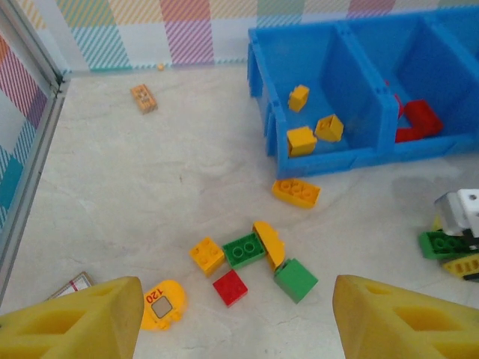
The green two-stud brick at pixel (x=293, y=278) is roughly 42 millimeters across.
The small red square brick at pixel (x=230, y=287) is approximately 31 millimeters in width.
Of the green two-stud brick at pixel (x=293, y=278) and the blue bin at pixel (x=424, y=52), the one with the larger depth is the blue bin.
